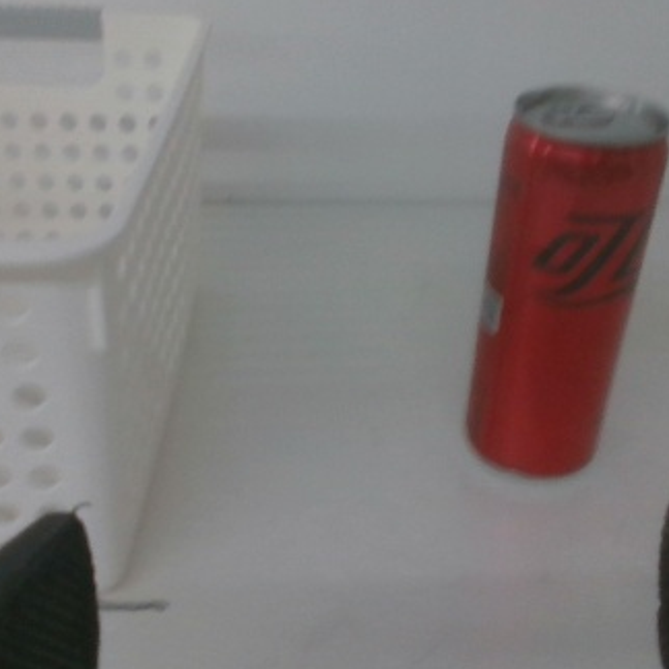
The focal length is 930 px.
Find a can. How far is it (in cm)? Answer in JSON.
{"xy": [562, 281], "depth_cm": 33.2}
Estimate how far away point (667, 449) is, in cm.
40.9
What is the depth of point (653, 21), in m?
0.590
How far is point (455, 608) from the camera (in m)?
0.328
